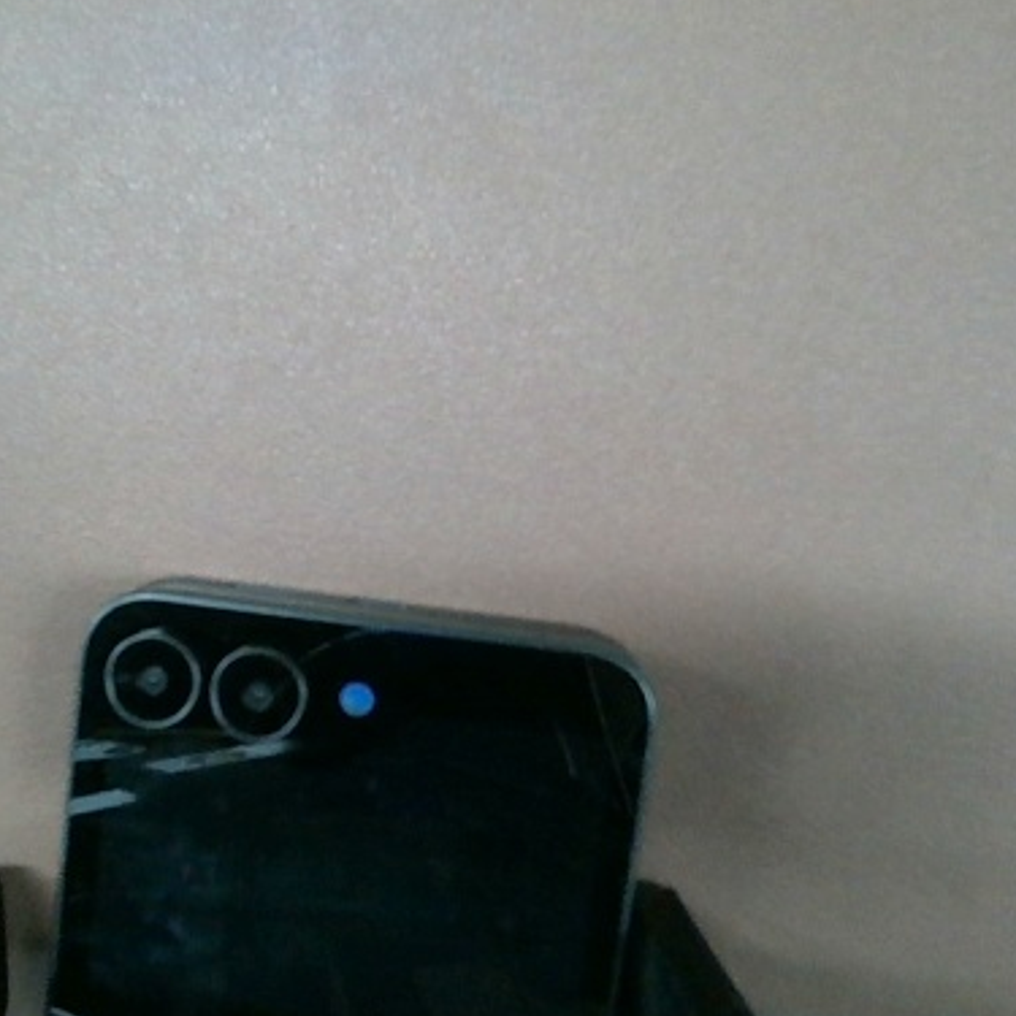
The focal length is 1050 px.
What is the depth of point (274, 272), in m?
0.141
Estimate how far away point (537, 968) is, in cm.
12.7
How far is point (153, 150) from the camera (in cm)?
14.1
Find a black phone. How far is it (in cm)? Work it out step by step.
Location: (350, 816)
Opposite edges: (63, 869), (624, 925)
Size in pixels = √((624 - 63)² + (925 - 869)²) = 564 px
Physical size ≈ 6.9 cm
Depth = focal length · physical size / size in pixels = 1050 · 6.9 / 564 = 12.8 cm
